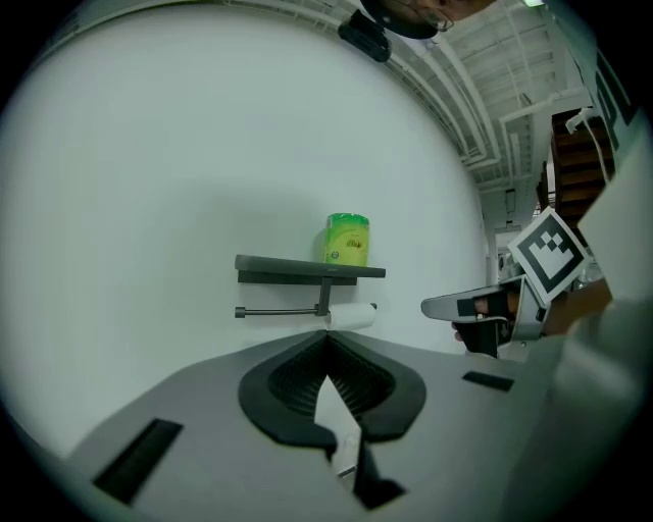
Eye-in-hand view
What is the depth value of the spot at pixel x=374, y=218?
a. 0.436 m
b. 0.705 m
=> a
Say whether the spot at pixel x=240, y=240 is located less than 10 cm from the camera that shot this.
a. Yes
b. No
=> b
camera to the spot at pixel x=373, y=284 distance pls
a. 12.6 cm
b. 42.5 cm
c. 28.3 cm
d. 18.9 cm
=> b
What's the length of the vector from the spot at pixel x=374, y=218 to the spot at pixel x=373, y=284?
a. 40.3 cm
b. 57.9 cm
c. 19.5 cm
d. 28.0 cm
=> c
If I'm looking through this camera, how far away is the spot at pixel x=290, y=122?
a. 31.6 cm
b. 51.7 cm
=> a
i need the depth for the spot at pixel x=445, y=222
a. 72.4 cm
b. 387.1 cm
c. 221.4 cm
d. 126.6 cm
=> a
